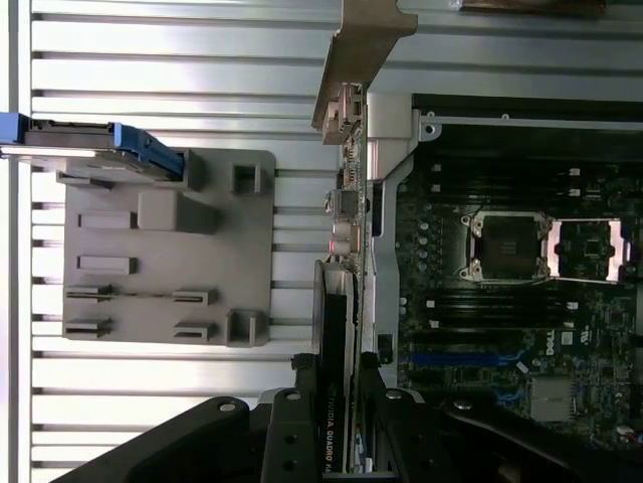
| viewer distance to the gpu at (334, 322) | 14.1cm. |
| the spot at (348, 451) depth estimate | 14.0cm. |
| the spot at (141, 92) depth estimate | 42.0cm. |
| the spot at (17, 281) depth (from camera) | 42.0cm. |
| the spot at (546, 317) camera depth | 41.0cm. |
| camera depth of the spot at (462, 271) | 40.9cm. |
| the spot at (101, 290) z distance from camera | 39.7cm. |
